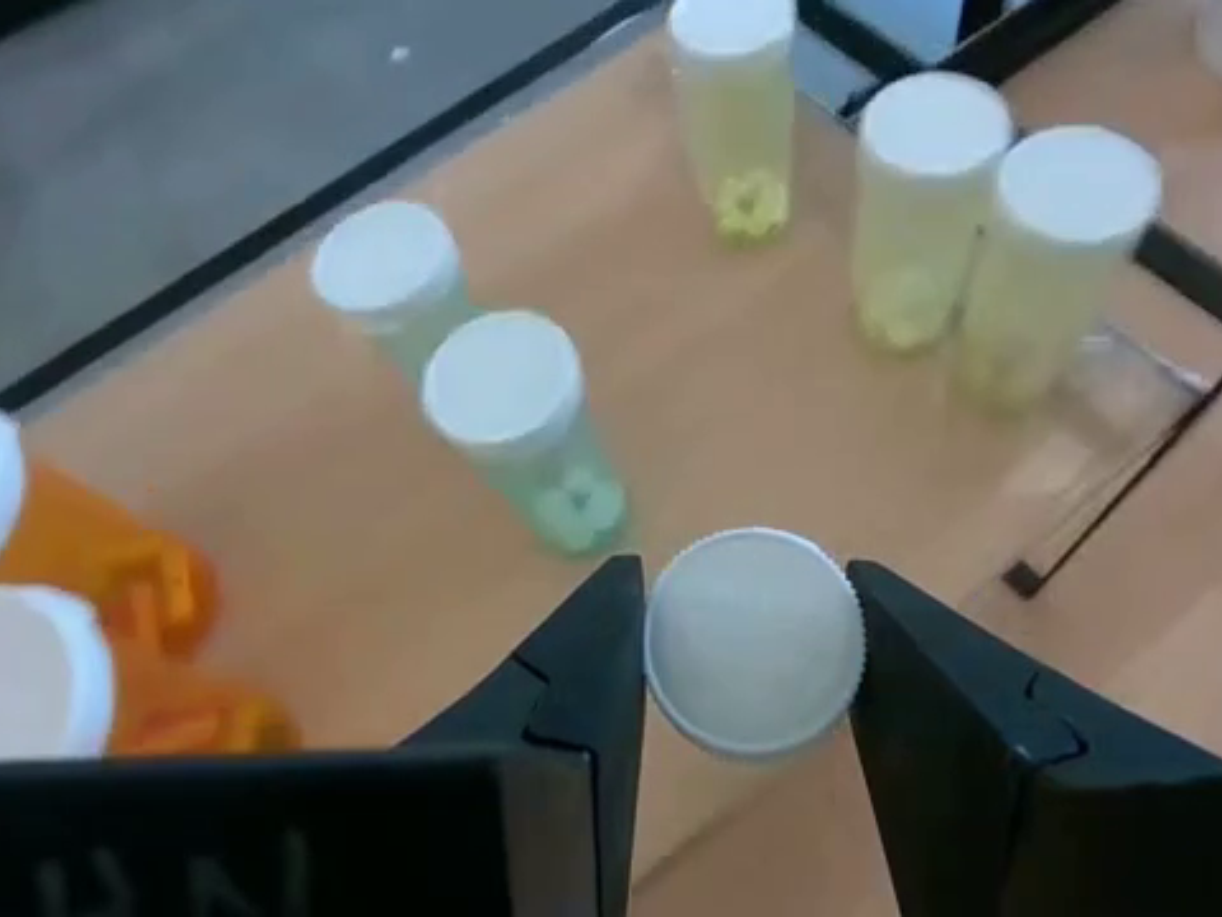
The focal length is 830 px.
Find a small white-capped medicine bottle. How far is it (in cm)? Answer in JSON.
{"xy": [385, 268], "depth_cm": 15.9}
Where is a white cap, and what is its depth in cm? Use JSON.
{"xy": [754, 627], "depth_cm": 9.8}
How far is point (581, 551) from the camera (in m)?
0.19
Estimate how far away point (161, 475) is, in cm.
21.7
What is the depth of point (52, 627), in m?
0.13
